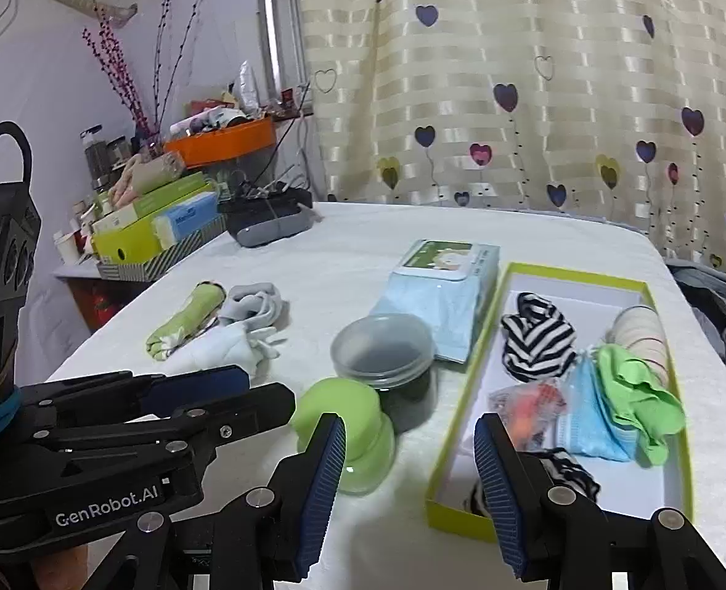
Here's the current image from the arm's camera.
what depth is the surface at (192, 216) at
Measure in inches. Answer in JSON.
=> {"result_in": 27.1}
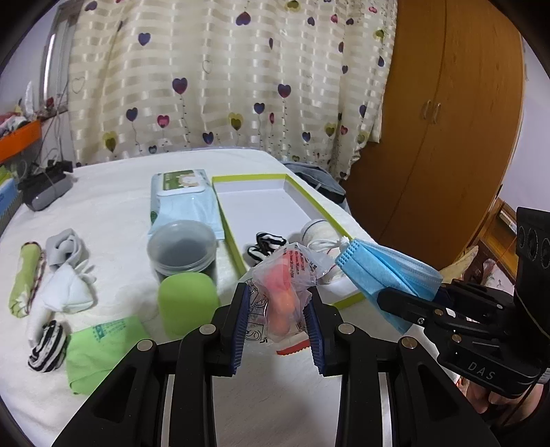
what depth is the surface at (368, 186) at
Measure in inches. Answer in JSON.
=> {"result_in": 40.4}
